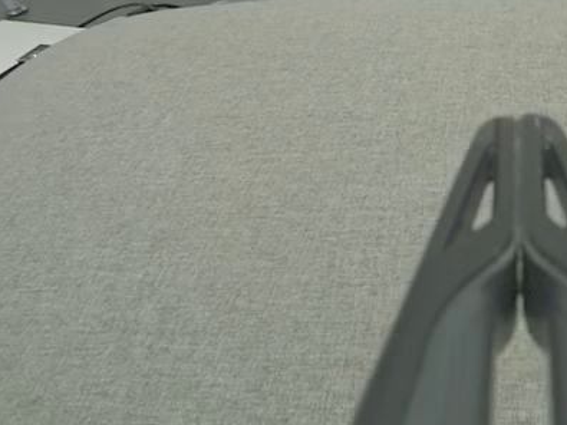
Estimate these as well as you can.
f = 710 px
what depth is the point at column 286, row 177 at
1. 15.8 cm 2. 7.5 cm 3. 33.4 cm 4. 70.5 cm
3. 33.4 cm
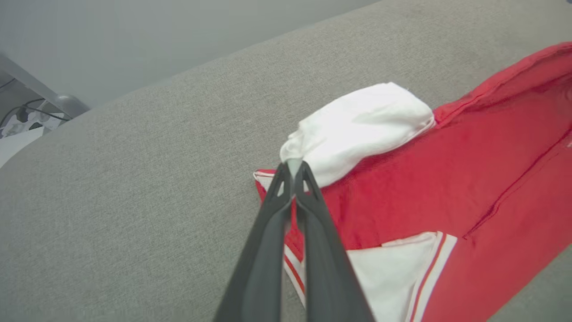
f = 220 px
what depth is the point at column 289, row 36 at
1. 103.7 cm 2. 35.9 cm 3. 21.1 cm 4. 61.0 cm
2. 35.9 cm
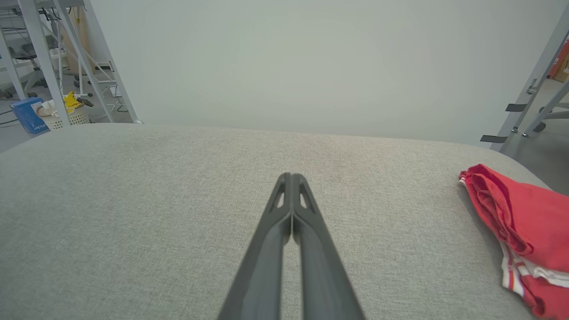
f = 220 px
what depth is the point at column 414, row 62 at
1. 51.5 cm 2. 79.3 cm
1. 51.5 cm
